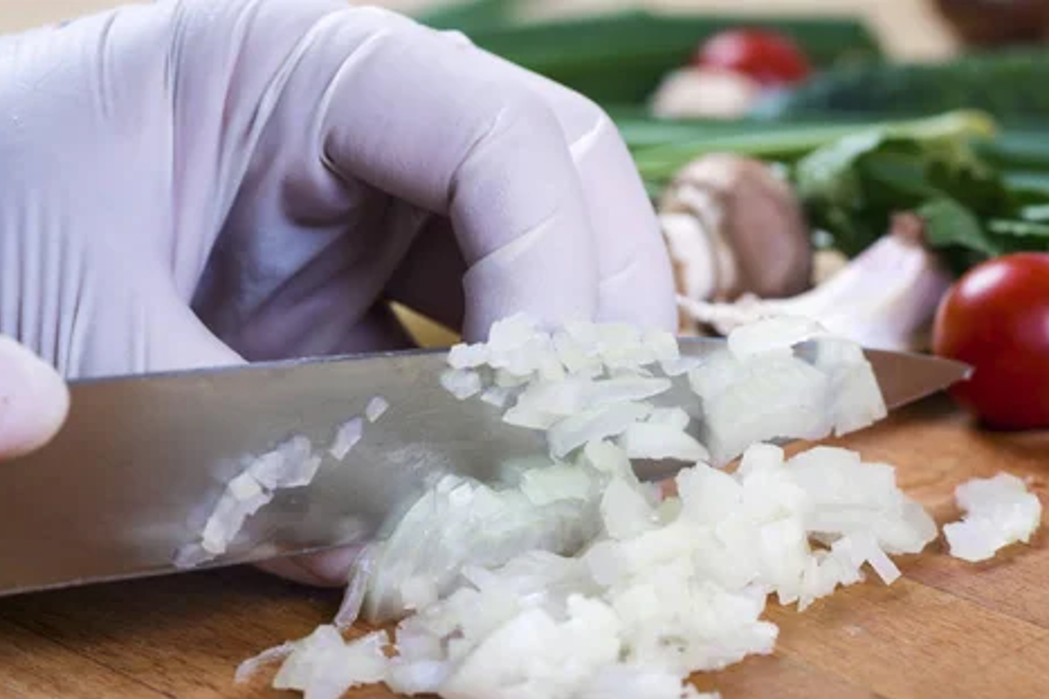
Question: Which object has the greater depth, the brown mushroom at column 735, row 230 or the point at column 515, row 293?
A: the point at column 515, row 293
B: the brown mushroom at column 735, row 230
Answer: B: the brown mushroom at column 735, row 230

Question: Does the red cherry tomato at column 1029, row 340 sit beyond the 0.2 meters mark from the camera?
A: No
B: Yes
Answer: B: Yes

Question: The point at column 333, row 144 is how far from the camera?
A: 0.646 meters
B: 0.173 meters
C: 0.334 meters
D: 1.247 meters
Answer: C: 0.334 meters

Question: Would you say the point at column 796, row 688 lies more than 0.4 meters from where the camera is?
A: No
B: Yes
Answer: A: No

Question: Does the point at column 25, row 318 fall at a range of less than 0.1 meters from the camera?
A: No
B: Yes
Answer: A: No

